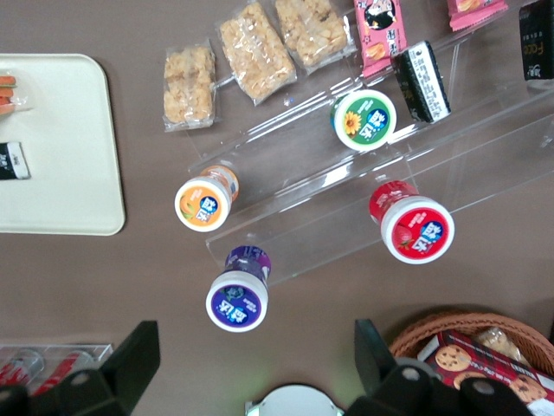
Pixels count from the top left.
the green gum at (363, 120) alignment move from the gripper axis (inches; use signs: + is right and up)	[+3.3, +4.5]
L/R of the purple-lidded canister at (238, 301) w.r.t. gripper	left
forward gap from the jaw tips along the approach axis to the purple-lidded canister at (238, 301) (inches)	5.3
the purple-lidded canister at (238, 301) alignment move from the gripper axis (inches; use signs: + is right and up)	[-1.1, -1.8]
